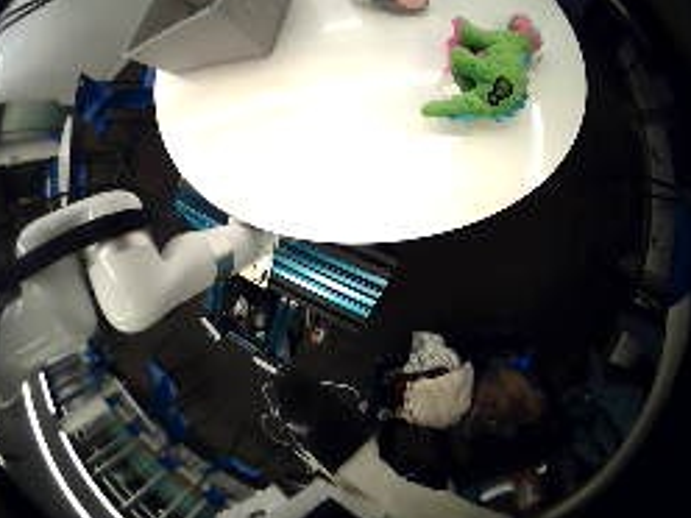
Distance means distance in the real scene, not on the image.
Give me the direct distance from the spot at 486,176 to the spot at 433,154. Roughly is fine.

9 cm

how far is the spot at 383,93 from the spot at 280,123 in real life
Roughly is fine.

18 cm

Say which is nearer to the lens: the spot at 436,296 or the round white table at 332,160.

The round white table at 332,160

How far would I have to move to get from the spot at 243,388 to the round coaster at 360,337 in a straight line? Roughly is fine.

I don't see any round coaster in this image.

